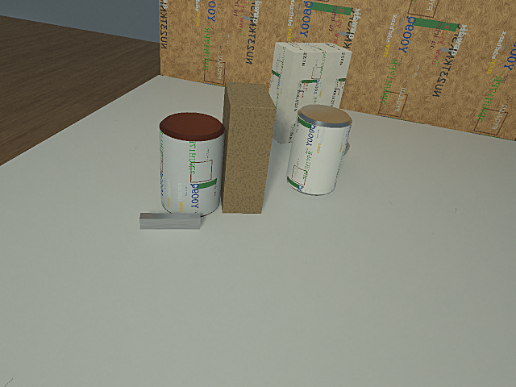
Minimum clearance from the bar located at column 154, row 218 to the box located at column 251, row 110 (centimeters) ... 3.5
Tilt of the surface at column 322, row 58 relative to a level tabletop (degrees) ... 90
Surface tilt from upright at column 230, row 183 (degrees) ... 0
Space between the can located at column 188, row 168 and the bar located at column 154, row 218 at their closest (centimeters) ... 0.6
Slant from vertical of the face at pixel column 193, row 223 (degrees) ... 0
